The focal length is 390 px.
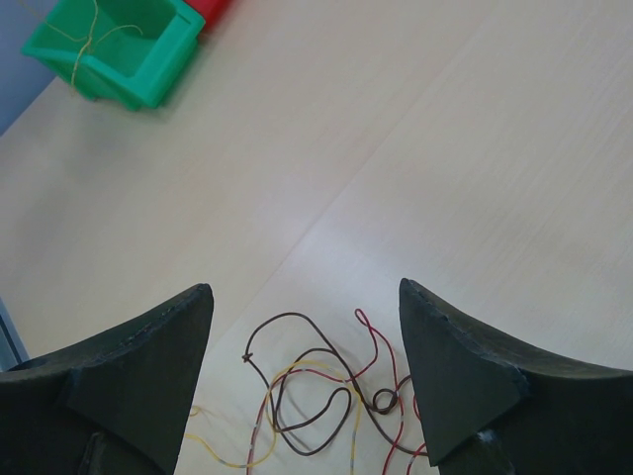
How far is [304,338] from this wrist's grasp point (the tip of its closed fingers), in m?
0.142

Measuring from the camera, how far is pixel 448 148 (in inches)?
11.74

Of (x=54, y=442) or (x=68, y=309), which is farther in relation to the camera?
(x=68, y=309)

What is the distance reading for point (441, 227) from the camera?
277mm

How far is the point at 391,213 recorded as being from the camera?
0.966 ft

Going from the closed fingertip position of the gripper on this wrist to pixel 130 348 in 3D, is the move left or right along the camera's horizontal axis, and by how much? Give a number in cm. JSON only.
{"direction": "left", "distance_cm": 3.6}

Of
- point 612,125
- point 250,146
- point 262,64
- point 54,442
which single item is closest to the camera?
point 54,442

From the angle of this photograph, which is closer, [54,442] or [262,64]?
[54,442]

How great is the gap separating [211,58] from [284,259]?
11.02 inches

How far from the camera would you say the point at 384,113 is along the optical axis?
1.089 feet

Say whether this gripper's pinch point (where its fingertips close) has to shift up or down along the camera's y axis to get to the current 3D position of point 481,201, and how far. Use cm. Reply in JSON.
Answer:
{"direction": "up", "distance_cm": 4.7}

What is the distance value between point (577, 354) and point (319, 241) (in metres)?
0.182

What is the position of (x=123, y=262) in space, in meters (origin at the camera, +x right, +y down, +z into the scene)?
(-0.188, 0.021, 0.374)

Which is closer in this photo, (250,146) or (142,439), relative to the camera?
(142,439)

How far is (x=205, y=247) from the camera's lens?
1.132 ft

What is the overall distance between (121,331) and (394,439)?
19.7cm

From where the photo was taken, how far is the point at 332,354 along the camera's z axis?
27.0 cm

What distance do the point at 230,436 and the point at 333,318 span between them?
0.110 metres

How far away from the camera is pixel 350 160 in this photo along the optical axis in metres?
0.326

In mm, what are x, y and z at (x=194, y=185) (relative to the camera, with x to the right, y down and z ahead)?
(-121, -53, 379)

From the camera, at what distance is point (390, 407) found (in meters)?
0.243

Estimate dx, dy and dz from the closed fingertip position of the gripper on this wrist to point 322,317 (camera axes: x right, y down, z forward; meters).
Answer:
(0.008, 0.036, 0.134)

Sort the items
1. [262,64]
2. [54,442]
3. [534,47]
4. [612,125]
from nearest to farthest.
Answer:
[54,442], [612,125], [534,47], [262,64]

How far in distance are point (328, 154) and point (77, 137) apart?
34.9 cm

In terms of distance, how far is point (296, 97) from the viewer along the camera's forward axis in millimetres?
376

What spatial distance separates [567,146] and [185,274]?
0.312m

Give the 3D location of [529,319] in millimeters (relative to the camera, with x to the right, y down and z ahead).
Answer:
(128, 48, 236)
